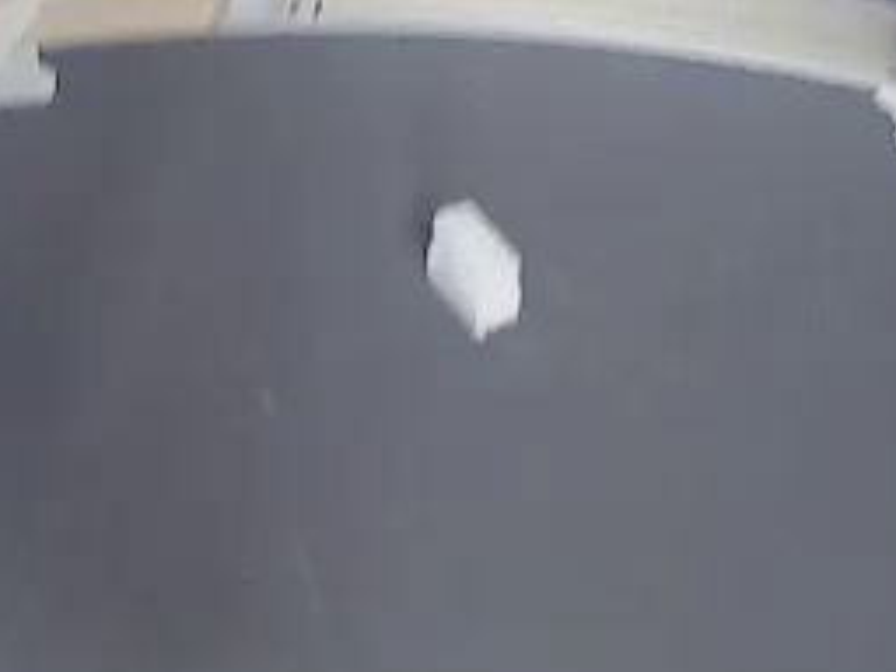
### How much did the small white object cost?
I can't tell what the white object cost from a photo.

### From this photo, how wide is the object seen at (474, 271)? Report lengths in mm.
About 33 millimeters

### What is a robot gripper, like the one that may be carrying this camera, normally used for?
A robot gripper is normally used for grasping, holding and moving objects.

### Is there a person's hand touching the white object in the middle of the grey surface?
No, nothing is touching it.

